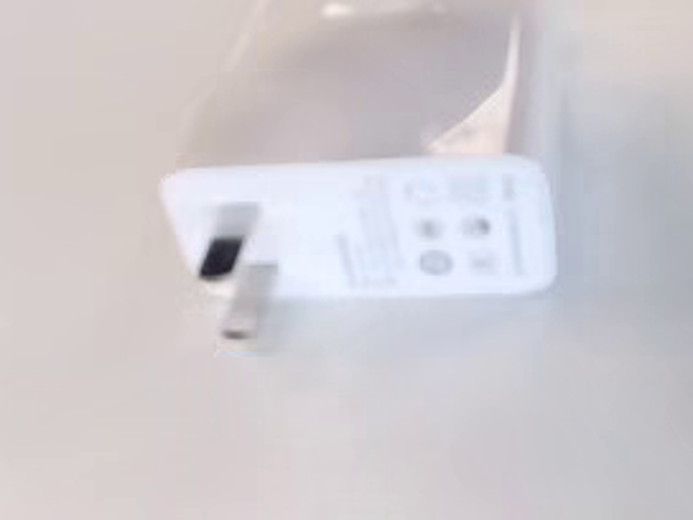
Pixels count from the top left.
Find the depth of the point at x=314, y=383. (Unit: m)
Looks like 0.172 metres.
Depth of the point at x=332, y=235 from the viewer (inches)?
About 6.7 inches from the camera.
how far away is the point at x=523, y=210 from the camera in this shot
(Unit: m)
Estimated at 0.163 metres.
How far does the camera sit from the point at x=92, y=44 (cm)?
I'd estimate 26.8 centimetres.
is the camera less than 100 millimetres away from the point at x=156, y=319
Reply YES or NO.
NO
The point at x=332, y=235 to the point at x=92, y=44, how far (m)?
Around 0.127 metres, point to point.
